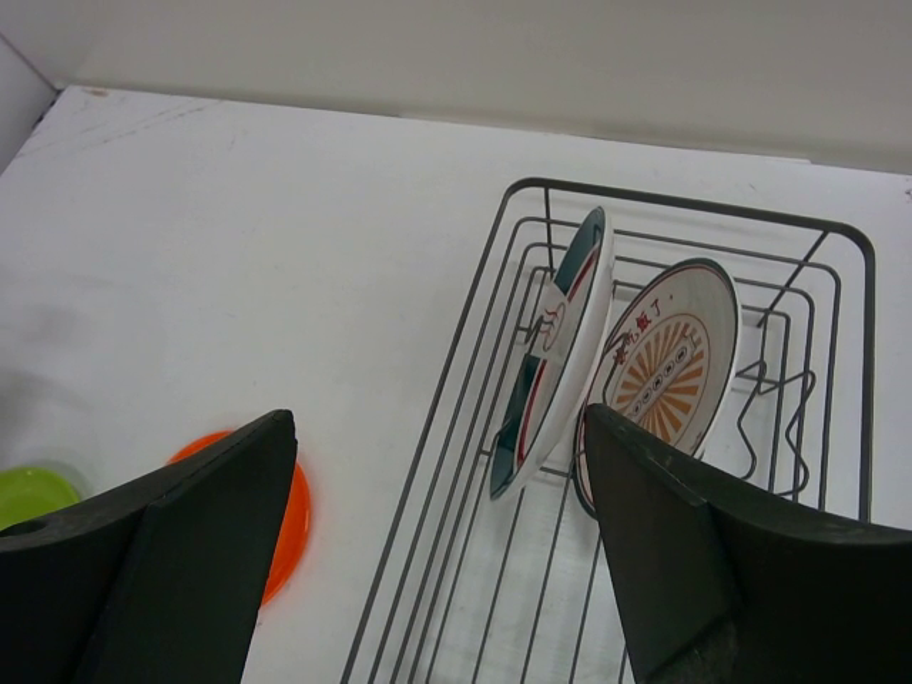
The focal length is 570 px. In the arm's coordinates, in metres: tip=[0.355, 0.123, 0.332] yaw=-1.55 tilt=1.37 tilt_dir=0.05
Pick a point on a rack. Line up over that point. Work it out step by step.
Rack: at (492, 590)
Where the gripper would land: (512, 566)
Gap right in the picture ≈ -0.015 m
Gap up in the picture ≈ -0.016 m
Picture right, in the arm's axes = (cos(yaw), sin(yaw)) = (cos(-1.55), sin(-1.55)) = (0.021, -1.000)
Picture up, in the arm's axes = (-sin(yaw), cos(yaw)) = (1.000, 0.021)
Move = gap right × picture right + gap up × picture up = -0.015 × (0.021, -1.000) + (-0.016) × (1.000, 0.021) = (-0.016, 0.015) m
Target = tip + move = (0.355, 0.123) + (-0.016, 0.015) = (0.339, 0.138) m
Distance to move = √((-0.016)² + 0.015²) = 0.022 m
Lined up to begin with (within 0.02 m)? 0.022 ≥ 0.02, so no
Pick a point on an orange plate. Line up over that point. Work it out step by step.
Orange plate: at (295, 523)
Where the gripper would land: (512, 566)
Gap right in the picture ≈ -0.166 m
Gap up in the picture ≈ 0.034 m
Picture right, in the arm's axes = (cos(yaw), sin(yaw)) = (cos(-1.55), sin(-1.55)) = (0.021, -1.000)
Picture up, in the arm's axes = (-sin(yaw), cos(yaw)) = (1.000, 0.021)
Move = gap right × picture right + gap up × picture up = -0.166 × (0.021, -1.000) + 0.034 × (1.000, 0.021) = (0.031, 0.167) m
Target = tip + move = (0.355, 0.123) + (0.031, 0.167) = (0.386, 0.290) m
Distance to move = √(0.031² + 0.167²) = 0.170 m
Lined up to begin with (within 0.02 m)? 0.170 ≥ 0.02, so no
